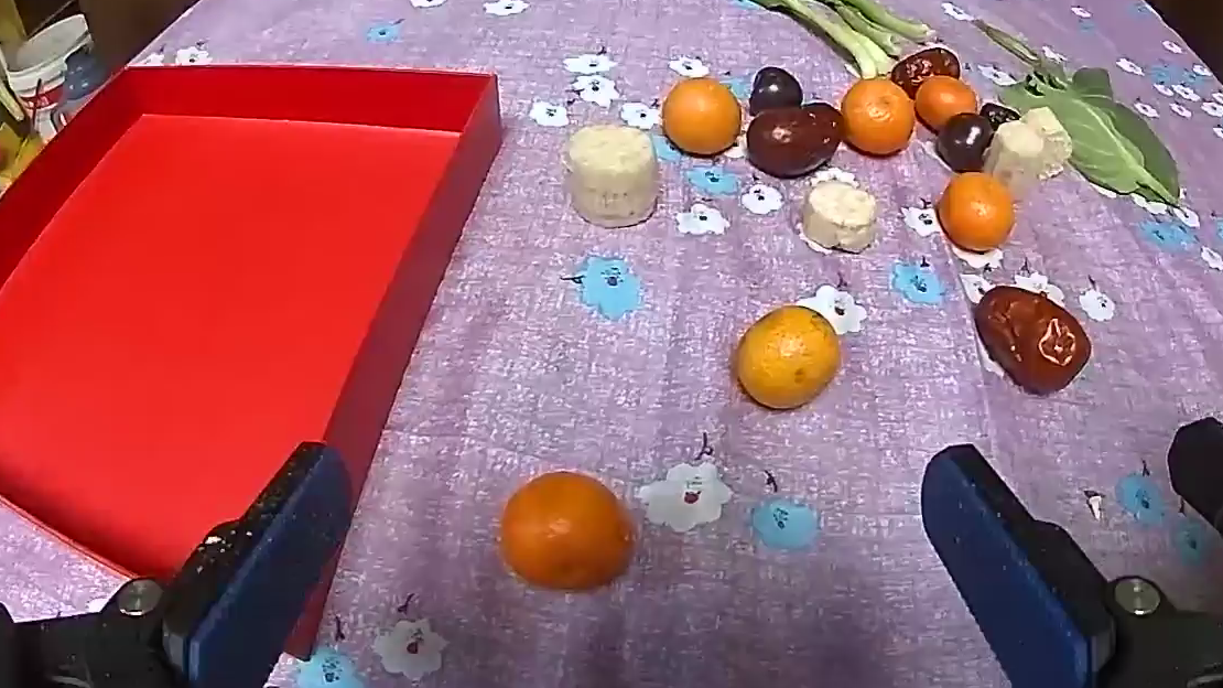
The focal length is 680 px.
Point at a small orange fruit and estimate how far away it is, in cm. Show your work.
Position in the image: (704, 116)
Edge pixels: (662, 116), (742, 116)
Size in the image = 742 - 662 = 80 px
Real size ~ 3.5 cm
Depth = focal length * real size / size in the image = 680 * 3.5 / 80 = 29.8 cm
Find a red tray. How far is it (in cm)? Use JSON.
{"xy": [202, 286], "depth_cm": 23.2}
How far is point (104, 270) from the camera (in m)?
0.232
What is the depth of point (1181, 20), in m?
1.129
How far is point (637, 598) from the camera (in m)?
0.168
